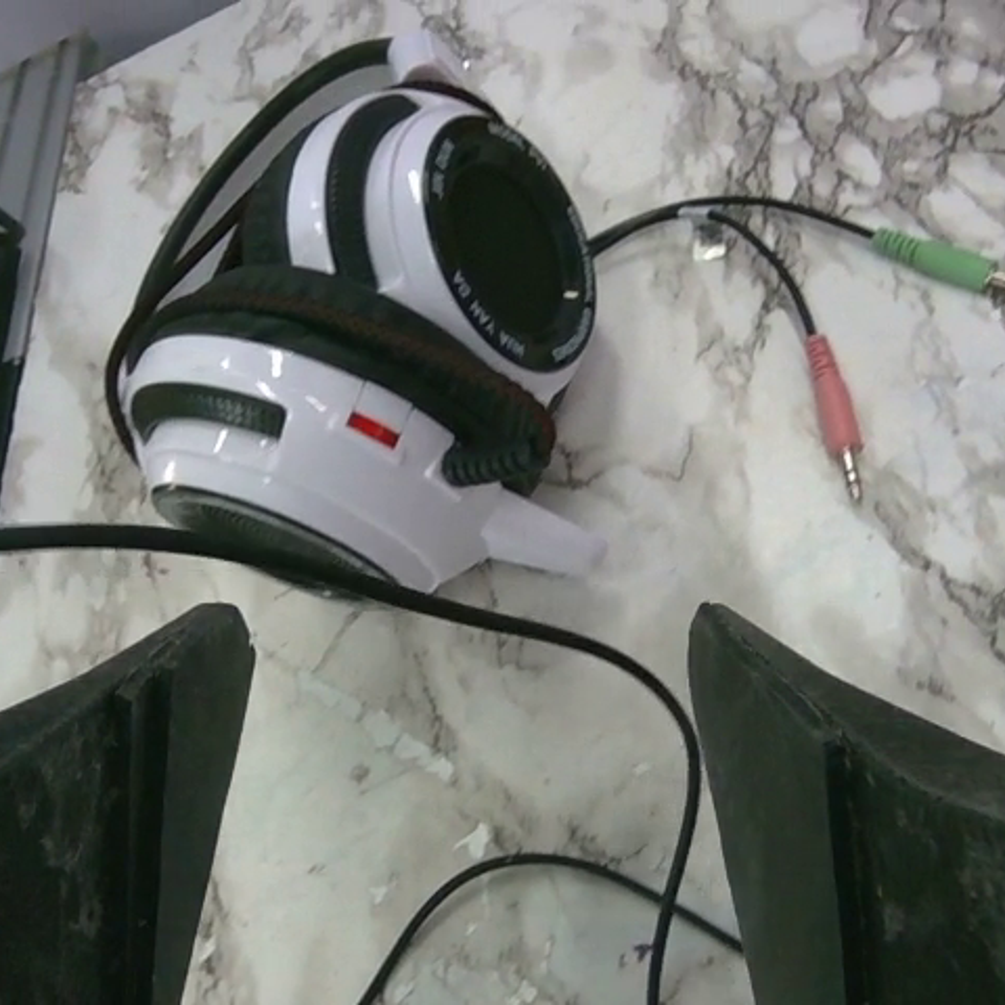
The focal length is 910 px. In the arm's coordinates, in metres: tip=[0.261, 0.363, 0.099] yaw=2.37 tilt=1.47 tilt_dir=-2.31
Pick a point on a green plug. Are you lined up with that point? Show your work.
Green plug: pixel (939, 260)
Where the gripper would land if lowered vertically: (594, 776)
Offset right in the picture: about 0.109 m
Offset up in the picture: about 0.125 m
Picture right, in the arm's axes = (cos(yaw), sin(yaw)) = (cos(2.37), sin(2.37)) = (-0.717, 0.697)
Picture up, in the arm's axes = (-sin(yaw), cos(yaw)) = (-0.697, -0.717)
Move = offset right * picture right + offset up * picture up = 0.109 * (-0.717, 0.697) + 0.125 * (-0.697, -0.717) = (-0.165, -0.014) m
Target = tip + move = (0.261, 0.363) + (-0.165, -0.014) = (0.096, 0.349) m
Length of the move = sqrt((-0.165)^2 + (-0.014)^2) = 0.166 m
Lined up (within 0.02 m)? 0.166 >= 0.02, so no
